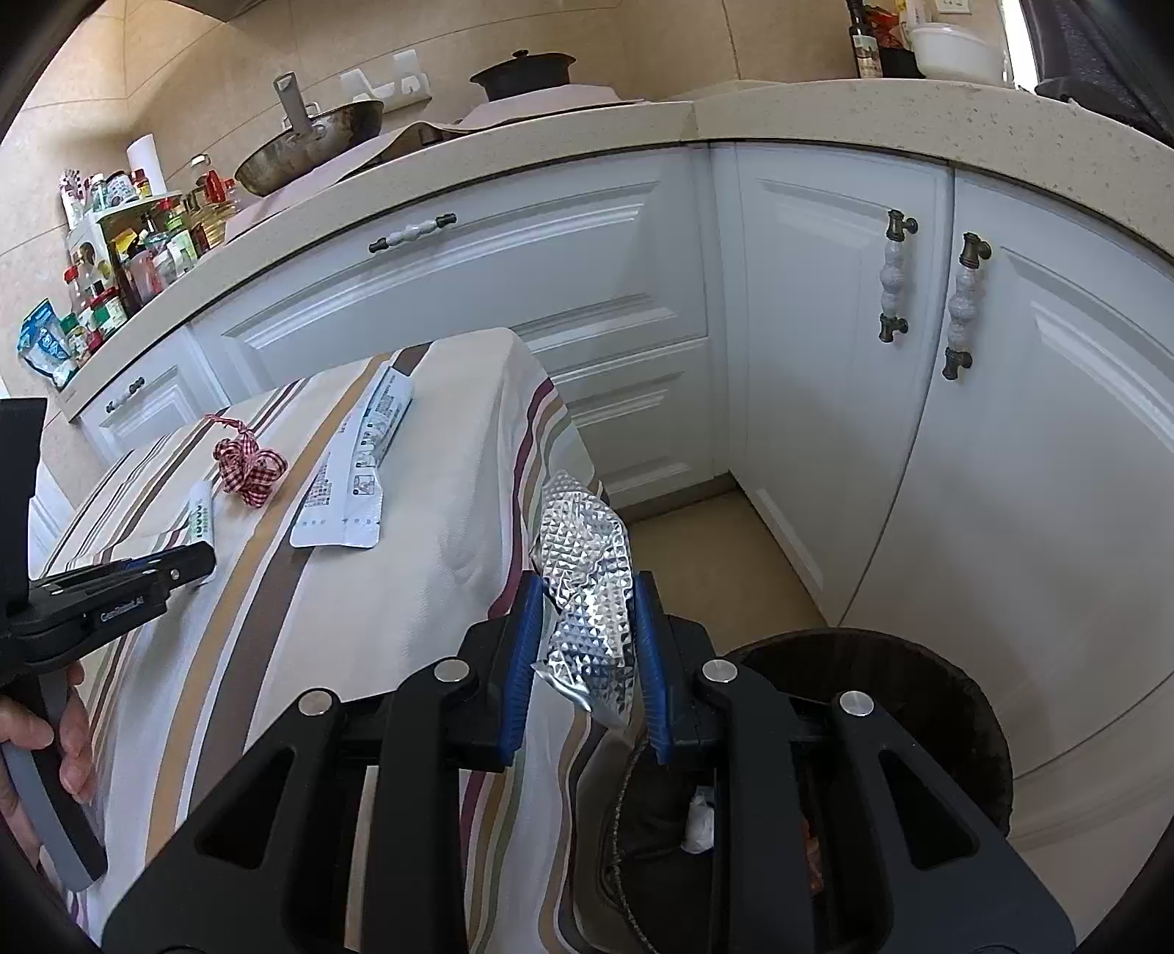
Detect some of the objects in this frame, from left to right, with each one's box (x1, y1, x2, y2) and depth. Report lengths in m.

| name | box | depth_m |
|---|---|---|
| red checkered fabric ball | [208, 415, 288, 507] | 0.202 |
| metal frying pan | [235, 73, 384, 196] | 0.487 |
| white plastic packet | [291, 361, 413, 548] | 0.177 |

